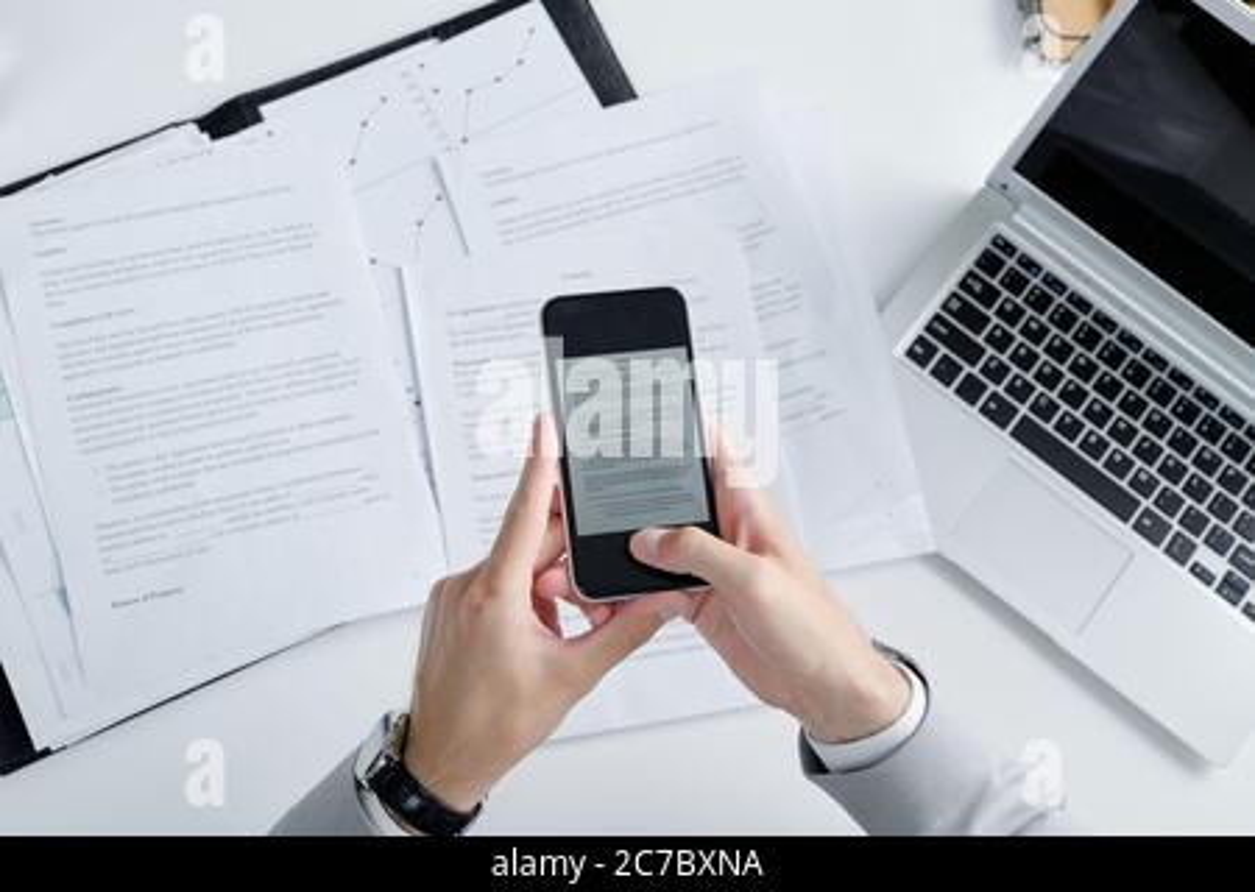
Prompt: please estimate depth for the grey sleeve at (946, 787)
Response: Approximately 0.95 meters.

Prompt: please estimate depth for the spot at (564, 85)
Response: Approximately 1.10 meters.

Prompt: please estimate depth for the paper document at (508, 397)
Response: Approximately 1.05 meters.

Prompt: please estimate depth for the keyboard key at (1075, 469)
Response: Approximately 1.04 meters.

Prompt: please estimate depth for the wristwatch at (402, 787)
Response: Approximately 0.94 meters.

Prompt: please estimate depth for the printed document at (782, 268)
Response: Approximately 1.08 meters.

